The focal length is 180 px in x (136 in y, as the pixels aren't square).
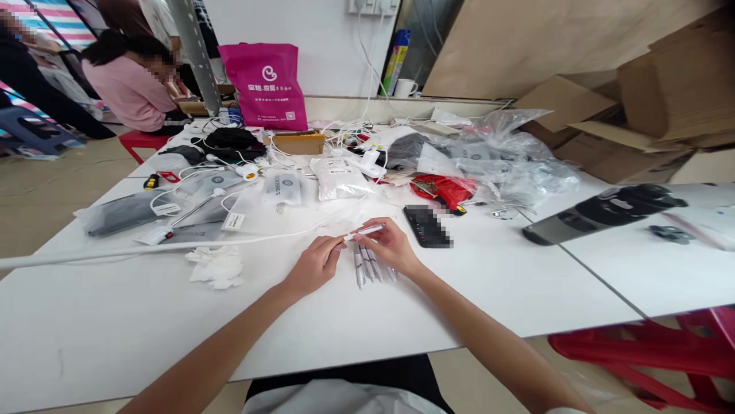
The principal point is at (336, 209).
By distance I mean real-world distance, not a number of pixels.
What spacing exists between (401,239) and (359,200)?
0.239 meters

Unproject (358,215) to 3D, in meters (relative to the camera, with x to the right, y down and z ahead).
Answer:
(0.062, 0.022, 0.505)

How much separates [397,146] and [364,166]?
0.521 feet

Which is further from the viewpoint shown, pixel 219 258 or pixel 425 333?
pixel 219 258

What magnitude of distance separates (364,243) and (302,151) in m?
0.559

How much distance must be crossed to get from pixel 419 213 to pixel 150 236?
0.640m

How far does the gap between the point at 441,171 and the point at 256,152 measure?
0.632 meters

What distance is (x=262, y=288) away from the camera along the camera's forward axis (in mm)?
357

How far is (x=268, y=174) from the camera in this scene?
1.812 feet

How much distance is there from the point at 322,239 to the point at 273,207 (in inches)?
8.36

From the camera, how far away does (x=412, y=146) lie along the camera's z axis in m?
0.597

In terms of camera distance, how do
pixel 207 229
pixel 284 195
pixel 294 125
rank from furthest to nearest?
pixel 294 125 → pixel 284 195 → pixel 207 229

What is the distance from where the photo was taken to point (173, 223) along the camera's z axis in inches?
16.43

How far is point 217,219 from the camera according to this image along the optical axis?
0.432 m

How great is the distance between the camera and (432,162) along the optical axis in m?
0.572

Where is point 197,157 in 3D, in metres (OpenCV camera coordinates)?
(-0.472, -0.231, 0.607)

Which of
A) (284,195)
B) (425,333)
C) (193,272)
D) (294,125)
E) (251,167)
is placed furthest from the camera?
(294,125)

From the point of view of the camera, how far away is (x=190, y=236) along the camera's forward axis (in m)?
0.391

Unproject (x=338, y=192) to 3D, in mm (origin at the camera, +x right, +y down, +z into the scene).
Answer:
(5, -66, 521)

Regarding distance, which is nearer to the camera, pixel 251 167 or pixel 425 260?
pixel 425 260

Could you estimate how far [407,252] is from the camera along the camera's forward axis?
326mm

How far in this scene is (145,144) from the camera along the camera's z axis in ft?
4.551
